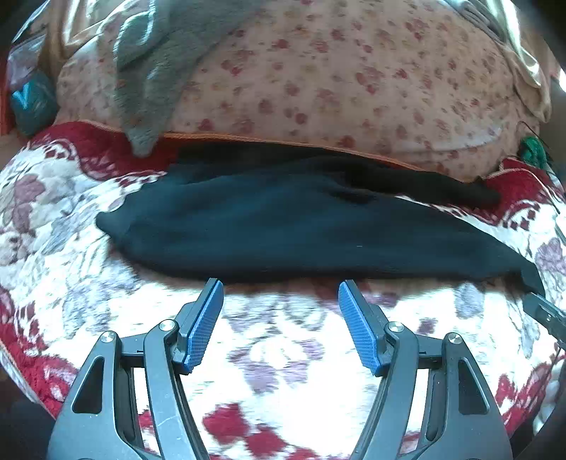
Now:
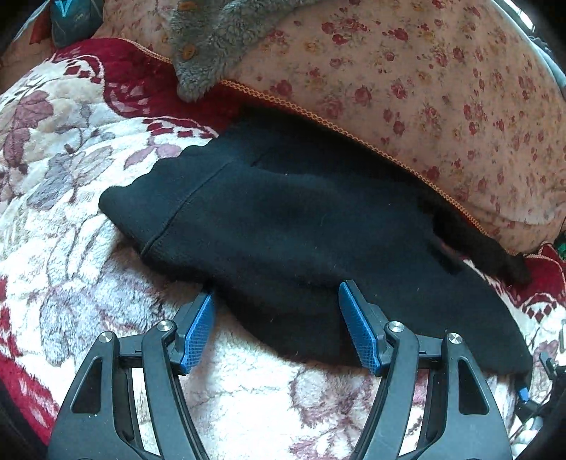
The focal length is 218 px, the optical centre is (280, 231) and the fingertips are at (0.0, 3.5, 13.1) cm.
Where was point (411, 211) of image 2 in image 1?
[317, 176]
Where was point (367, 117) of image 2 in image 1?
[273, 121]
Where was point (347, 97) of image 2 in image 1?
[253, 113]
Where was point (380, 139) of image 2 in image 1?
[289, 133]
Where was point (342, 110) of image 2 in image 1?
[253, 124]
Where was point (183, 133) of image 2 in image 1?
[144, 180]
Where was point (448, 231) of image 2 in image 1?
[369, 180]
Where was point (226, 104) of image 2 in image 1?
[170, 150]
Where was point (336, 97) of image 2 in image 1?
[245, 117]
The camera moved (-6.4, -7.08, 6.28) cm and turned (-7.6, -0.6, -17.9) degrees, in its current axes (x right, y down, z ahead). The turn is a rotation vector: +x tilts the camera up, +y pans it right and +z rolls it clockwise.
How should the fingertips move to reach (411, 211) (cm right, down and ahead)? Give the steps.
In image 1: (317, 176)
Lens distortion: too large to triangulate
Estimated depth ~ 18.5 cm
Right of the camera ~ 12.8 cm
Down from the camera ~ -2.0 cm
Offset = (right, down, depth) - fingertips = (12.8, -2.0, 18.5) - (0.0, 3.5, 13.1) = (12.8, -5.5, 5.4) cm
Between the fingers? no
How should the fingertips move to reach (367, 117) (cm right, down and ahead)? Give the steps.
In image 1: (273, 121)
Lens distortion: too large to triangulate
Estimated depth ~ 25.8 cm
Right of the camera ~ 12.3 cm
Down from the camera ~ -16.0 cm
Offset = (right, down, depth) - fingertips = (12.3, -16.0, 25.8) - (0.0, 3.5, 13.1) = (12.3, -19.5, 12.7) cm
Between the fingers? no
